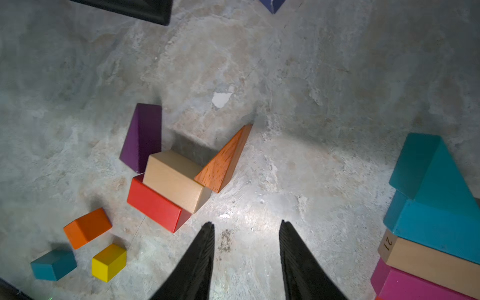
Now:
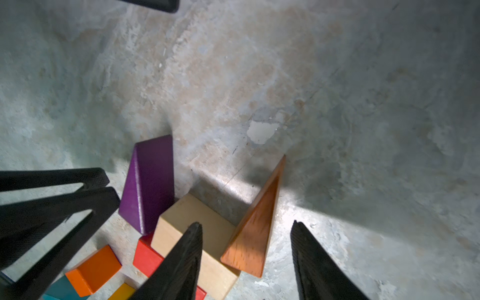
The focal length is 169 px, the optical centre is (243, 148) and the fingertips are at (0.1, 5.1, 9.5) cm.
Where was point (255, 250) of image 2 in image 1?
[219, 173]
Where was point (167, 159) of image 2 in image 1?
[157, 122]
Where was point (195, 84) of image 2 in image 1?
[179, 70]
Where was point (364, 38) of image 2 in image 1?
[272, 42]
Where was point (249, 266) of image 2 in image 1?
[212, 184]
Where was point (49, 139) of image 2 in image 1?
[59, 118]
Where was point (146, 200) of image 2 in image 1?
[141, 147]
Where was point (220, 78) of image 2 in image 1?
[194, 66]
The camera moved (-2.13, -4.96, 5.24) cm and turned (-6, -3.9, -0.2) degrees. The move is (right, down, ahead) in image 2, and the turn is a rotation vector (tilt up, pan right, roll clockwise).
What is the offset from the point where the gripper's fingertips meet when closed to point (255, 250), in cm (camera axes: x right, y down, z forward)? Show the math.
Match in image 1: (219, 173)
Lens distortion: small
Without the rotation = (219, 173) rotated by (6, 3.9, 0.2) degrees = (231, 155)
Parallax in y = 155 - 250 = -95 px
Pixels from centre = 155 - 148 = 7 px
Depth = (focal length * move down - pixels from centre * move ahead) / parallax = (169 * (-4.96) - 7 * 5.24) / (-95) = (-838.24 - 36.68) / (-95) = -874.92 / (-95) = 9.2 cm
Right of the camera: about 0.6 cm
Down from the camera: about 5.2 cm
From the fingertips = (right, down, depth) - fingertips = (0.6, 5.2, 9.2) - (0.1, 5.1, 9.5) = (0.5, 0.1, -0.3) cm
If I closed now, would that point be between the fingertips? yes
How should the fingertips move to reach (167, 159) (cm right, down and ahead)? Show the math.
Match in image 1: (157, 122)
Lens distortion: small
Without the rotation = (157, 122) rotated by (6, 3.9, 0.2) degrees = (169, 104)
Parallax in y = 104 - 159 = -55 px
Pixels from centre = 104 - 148 = -44 px
Depth = (focal length * move down - pixels from centre * move ahead) / parallax = (169 * (-4.96) - (-44) * 5.24) / (-55) = (-838.24 - (-230.56)) / (-55) = -607.68 / (-55) = 11.0 cm
Right of the camera = (x - centre x) * depth / focal length = (167 - 243) * 11.0 / 169 = -4.9 cm
Down from the camera = (y - centre y) * depth / focal length = (159 - 148) * 11.0 / 169 = 0.7 cm
From the fingertips = (right, down, depth) - fingertips = (-4.9, 0.7, 11.0) - (0.1, 5.1, 9.5) = (-5.0, -4.4, 1.5) cm
If I closed now, would that point be between the fingertips? no
